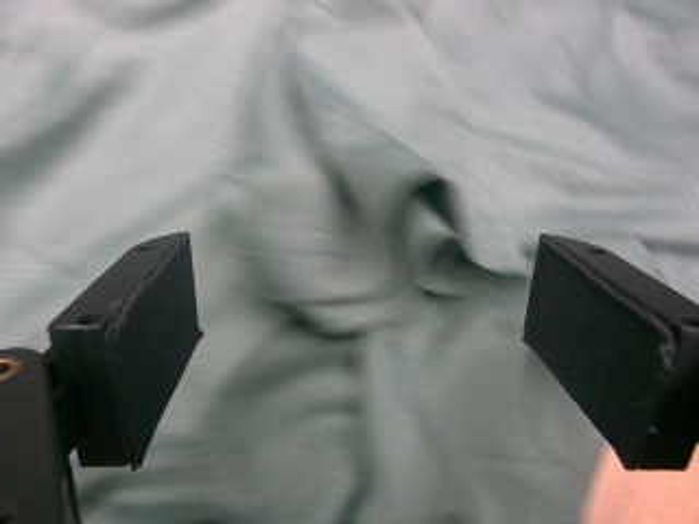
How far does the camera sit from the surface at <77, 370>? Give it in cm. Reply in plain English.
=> 6.5cm from the camera.
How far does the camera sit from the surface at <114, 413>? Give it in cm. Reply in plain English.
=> 6.7cm from the camera.
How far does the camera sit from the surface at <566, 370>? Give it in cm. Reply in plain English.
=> 8.7cm from the camera.
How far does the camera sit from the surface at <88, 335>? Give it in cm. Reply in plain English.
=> 6.4cm from the camera.
